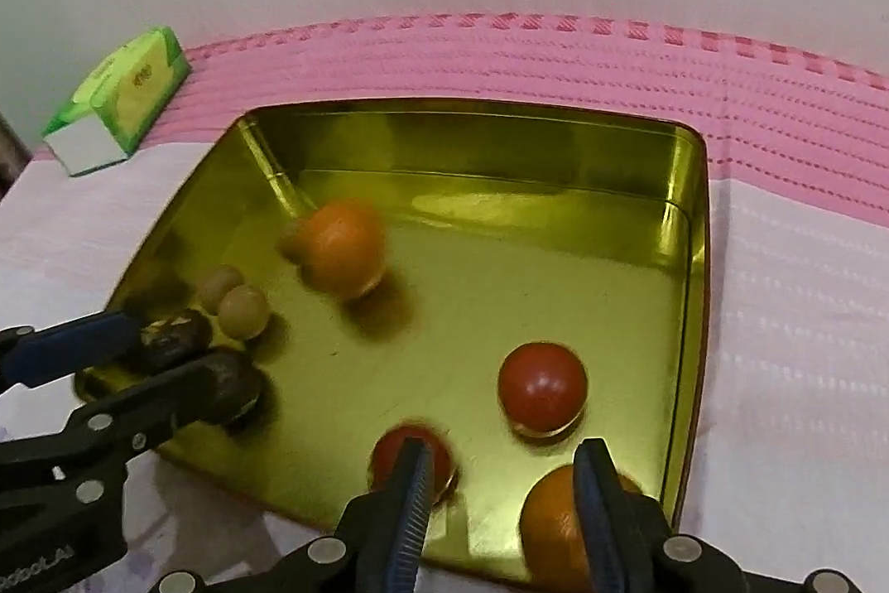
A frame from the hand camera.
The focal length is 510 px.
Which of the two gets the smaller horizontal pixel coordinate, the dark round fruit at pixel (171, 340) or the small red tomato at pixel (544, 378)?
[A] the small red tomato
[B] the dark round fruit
B

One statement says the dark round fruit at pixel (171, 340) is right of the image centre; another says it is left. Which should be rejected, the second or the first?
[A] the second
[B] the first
B

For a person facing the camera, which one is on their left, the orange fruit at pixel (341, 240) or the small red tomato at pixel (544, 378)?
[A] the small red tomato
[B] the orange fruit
A

